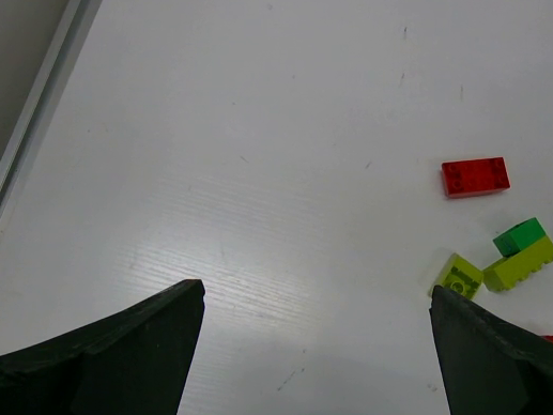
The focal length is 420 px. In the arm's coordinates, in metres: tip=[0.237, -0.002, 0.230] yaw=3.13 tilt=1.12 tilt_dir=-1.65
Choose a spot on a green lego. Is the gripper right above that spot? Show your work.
Green lego: at (525, 233)
Spot straight below the gripper: (288, 322)
Offset right in the image: about 0.209 m
Offset up in the image: about 0.080 m
Image right, in the arm's axes = (cos(yaw), sin(yaw)) = (cos(3.13), sin(3.13)) = (-1.000, 0.012)
Image up, in the arm's axes = (-sin(yaw), cos(yaw)) = (-0.012, -1.000)
Move = offset right * image right + offset up * image up = 0.209 * (-1.000, 0.012) + 0.080 * (-0.012, -1.000) = (-0.210, -0.077) m
Goal = tip + move = (0.237, -0.002) + (-0.210, -0.077) = (0.027, -0.079) m
Length of the move = sqrt((-0.210)^2 + (-0.077)^2) = 0.224 m
Lined up (within 0.02 m)? 0.224 >= 0.02, so no
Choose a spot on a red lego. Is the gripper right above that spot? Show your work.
Red lego: at (467, 178)
Spot straight below the gripper: (288, 322)
Offset right in the image: about 0.163 m
Offset up in the image: about 0.136 m
Image right, in the arm's axes = (cos(yaw), sin(yaw)) = (cos(3.13), sin(3.13)) = (-1.000, 0.012)
Image up, in the arm's axes = (-sin(yaw), cos(yaw)) = (-0.012, -1.000)
Move = offset right * image right + offset up * image up = 0.163 * (-1.000, 0.012) + 0.136 * (-0.012, -1.000) = (-0.165, -0.134) m
Goal = tip + move = (0.237, -0.002) + (-0.165, -0.134) = (0.072, -0.136) m
Length of the move = sqrt((-0.165)^2 + (-0.134)^2) = 0.213 m
Lined up (within 0.02 m)? 0.213 >= 0.02, so no
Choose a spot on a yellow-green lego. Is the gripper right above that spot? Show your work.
Yellow-green lego: at (506, 273)
Spot straight below the gripper: (288, 322)
Offset right in the image: about 0.189 m
Offset up in the image: about 0.044 m
Image right, in the arm's axes = (cos(yaw), sin(yaw)) = (cos(3.13), sin(3.13)) = (-1.000, 0.012)
Image up, in the arm's axes = (-sin(yaw), cos(yaw)) = (-0.012, -1.000)
Move = offset right * image right + offset up * image up = 0.189 * (-1.000, 0.012) + 0.044 * (-0.012, -1.000) = (-0.190, -0.042) m
Goal = tip + move = (0.237, -0.002) + (-0.190, -0.042) = (0.047, -0.044) m
Length of the move = sqrt((-0.190)^2 + (-0.042)^2) = 0.195 m
Lined up (within 0.02 m)? 0.195 >= 0.02, so no
